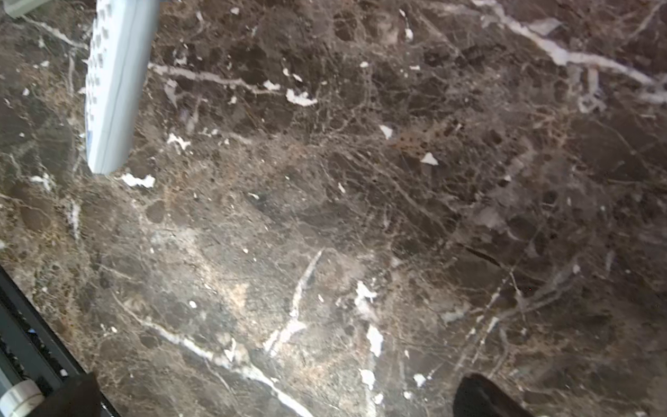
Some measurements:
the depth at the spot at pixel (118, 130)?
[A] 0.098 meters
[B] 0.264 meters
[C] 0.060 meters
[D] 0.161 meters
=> [D]
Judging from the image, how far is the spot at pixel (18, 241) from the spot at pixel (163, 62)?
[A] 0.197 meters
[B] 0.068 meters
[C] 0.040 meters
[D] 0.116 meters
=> [A]
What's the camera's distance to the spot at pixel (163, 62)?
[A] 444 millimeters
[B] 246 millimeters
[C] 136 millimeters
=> [B]
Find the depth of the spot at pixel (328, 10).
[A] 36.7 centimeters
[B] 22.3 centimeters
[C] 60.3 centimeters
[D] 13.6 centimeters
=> [B]
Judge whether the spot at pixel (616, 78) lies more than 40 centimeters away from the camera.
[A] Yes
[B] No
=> [B]
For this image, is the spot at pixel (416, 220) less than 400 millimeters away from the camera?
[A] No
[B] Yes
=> [B]
